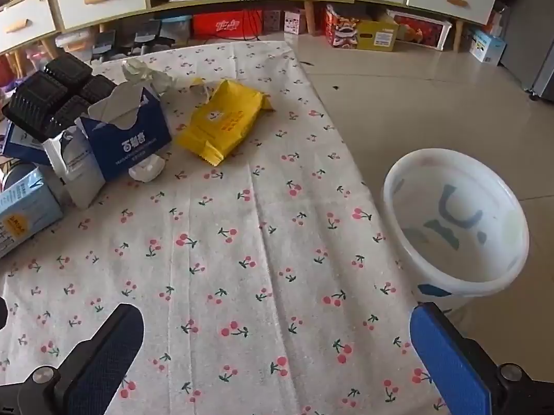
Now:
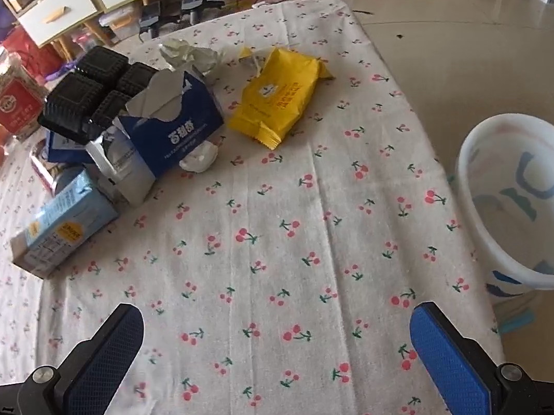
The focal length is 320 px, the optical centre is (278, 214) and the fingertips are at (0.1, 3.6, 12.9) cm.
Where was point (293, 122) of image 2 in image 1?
[236, 144]
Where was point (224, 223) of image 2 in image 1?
[166, 228]
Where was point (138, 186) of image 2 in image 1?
[87, 188]
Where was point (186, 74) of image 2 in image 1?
[144, 90]
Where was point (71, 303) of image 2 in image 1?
[8, 299]
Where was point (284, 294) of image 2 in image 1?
[221, 293]
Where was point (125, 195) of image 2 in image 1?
[73, 196]
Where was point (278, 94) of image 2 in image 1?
[223, 119]
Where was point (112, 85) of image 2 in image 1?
[76, 90]
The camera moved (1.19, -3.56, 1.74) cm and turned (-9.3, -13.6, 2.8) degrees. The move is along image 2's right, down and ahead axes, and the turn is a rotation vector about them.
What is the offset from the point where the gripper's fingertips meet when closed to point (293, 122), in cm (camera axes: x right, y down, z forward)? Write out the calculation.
Match in image 1: (236, 144)
Lens distortion: small
Without the rotation = (236, 144) rotated by (9.3, 13.6, -2.8) degrees = (307, 88)
Disparity in y = 88 − 122 = -34 px
Pixels from centre = 88 − 214 = -126 px
Depth = (focal length × move down − pixels from centre × move ahead) / disparity = (320 × (-3.56) − (-126) × 1.74) / (-34) = (-1139.2 − (-219.24)) / (-34) = -919.96 / (-34) = 27.1 cm
Right of the camera ≈ 1.3 cm
Down from the camera ≈ -8.1 cm
From the fingertips = (right, down, depth) − fingertips = (1.3, -8.1, 27.1) − (0.1, 3.6, 12.9) = (1.2, -11.7, 14.2) cm
Between the fingers? no
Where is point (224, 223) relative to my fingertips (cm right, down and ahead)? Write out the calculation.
Match in image 1: (166, 228)
Lens distortion: small
Without the rotation = (166, 228) rotated by (9.3, 13.6, -2.8) degrees = (245, 180)
Disparity in y = 180 − 223 = -43 px
Pixels from centre = 180 − 214 = -34 px
Depth = (focal length × move down − pixels from centre × move ahead) / disparity = (320 × (-3.56) − (-34) × 1.74) / (-43) = (-1139.2 − (-59.16)) / (-43) = -1080.04 / (-43) = 25.1 cm
Right of the camera = (x − centre x) × depth / focal length = (224 − 278) × 25.1 / 320 = -4.2 cm
Down from the camera = (y − centre y) × depth / focal length = (223 − 214) × 25.1 / 320 = 0.7 cm
From the fingertips = (right, down, depth) − fingertips = (-4.2, 0.7, 25.1) − (0.1, 3.6, 12.9) = (-4.3, -2.9, 12.2) cm
Between the fingers? no
